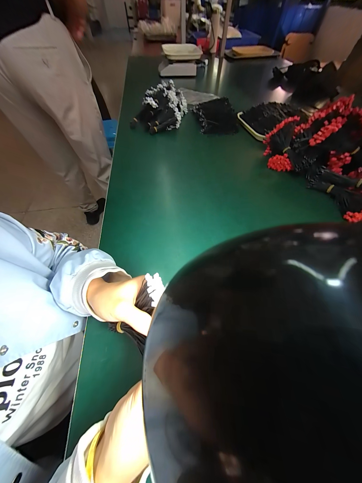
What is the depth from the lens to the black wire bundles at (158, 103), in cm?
64.9
